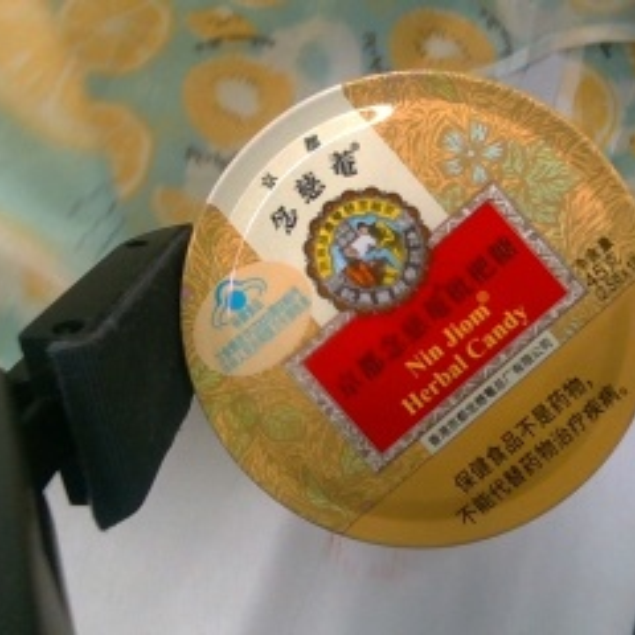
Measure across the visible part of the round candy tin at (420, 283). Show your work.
True size ≈ 6.3 cm
Endpoints: (420, 72), (420, 543)
Size in pixels = 543 − 72 = 471 px
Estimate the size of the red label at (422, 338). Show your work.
True size ≈ 3.3 cm
Endpoints: (341, 409), (527, 248)
Size in pixels = √((527 − 341)² + (409 − 248)²) = 246 px
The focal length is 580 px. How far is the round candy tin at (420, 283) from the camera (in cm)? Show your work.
Distance = focal length × true size ÷ size in pixels = 580 × 6.3 ÷ 471 = 7.8 cm
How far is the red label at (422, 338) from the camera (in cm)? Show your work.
Distance = focal length × true size ÷ size in pixels = 580 × 3.3 ÷ 246 = 7.8 cm
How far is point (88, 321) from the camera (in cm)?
6.7
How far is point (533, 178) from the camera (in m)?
0.076
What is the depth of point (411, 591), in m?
0.194
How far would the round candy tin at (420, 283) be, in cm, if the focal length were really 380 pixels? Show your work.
Distance = focal length × true size ÷ size in pixels = 380 × 6.3 ÷ 471 = 5.1 cm
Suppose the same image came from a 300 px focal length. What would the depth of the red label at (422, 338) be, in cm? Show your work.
Distance = focal length × true size ÷ size in pixels = 300 × 3.3 ÷ 246 = 4.0 cm
